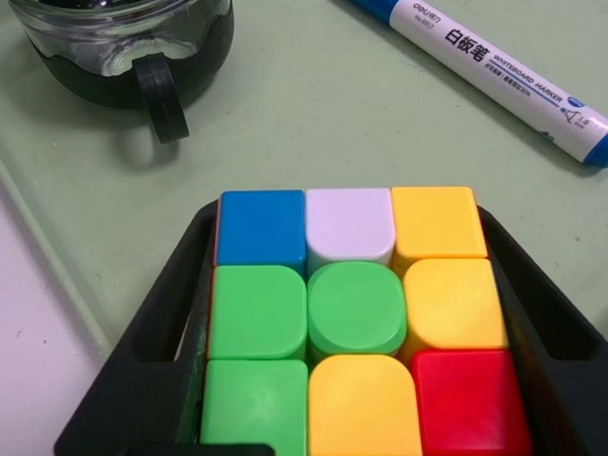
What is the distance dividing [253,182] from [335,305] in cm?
9.6

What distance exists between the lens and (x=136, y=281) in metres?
0.154

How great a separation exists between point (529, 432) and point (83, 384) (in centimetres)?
12.3

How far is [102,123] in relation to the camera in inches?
7.32

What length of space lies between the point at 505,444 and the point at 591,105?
170 mm

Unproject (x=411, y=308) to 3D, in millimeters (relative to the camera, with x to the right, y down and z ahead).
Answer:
(20, 15, 86)

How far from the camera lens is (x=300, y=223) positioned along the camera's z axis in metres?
0.097

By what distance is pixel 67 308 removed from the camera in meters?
0.153

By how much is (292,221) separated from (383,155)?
0.093 m

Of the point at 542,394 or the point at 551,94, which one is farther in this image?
the point at 551,94

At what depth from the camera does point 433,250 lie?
93 millimetres

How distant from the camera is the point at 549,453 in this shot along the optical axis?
0.069 m

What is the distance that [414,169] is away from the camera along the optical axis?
176 millimetres

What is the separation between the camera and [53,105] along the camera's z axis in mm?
190

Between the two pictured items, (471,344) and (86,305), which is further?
(86,305)

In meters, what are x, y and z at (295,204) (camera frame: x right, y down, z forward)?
(-0.002, -0.005, 0.099)

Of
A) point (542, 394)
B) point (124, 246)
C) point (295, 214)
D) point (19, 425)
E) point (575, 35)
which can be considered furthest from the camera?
point (575, 35)

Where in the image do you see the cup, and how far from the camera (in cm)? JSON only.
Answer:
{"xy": [119, 32], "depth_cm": 14.6}
